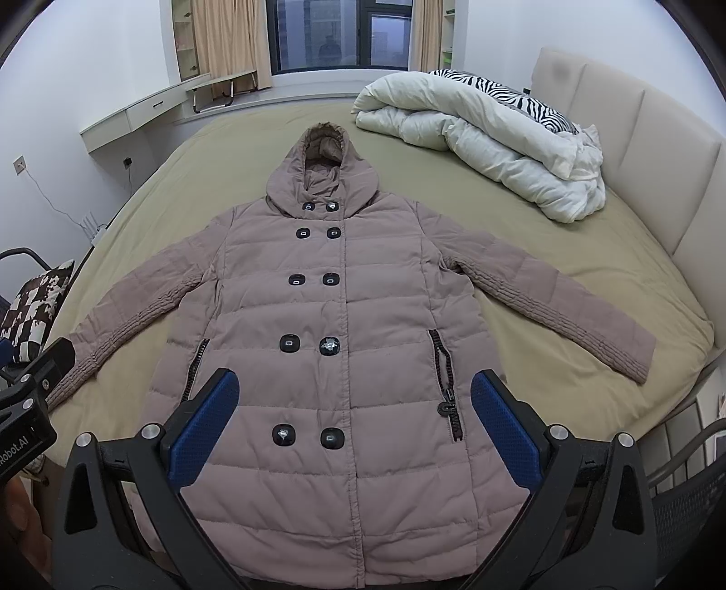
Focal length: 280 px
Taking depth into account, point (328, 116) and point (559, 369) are 129 centimetres apart.
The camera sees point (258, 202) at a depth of 55 centimetres.
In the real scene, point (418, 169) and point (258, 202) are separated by 46 centimetres, point to point.
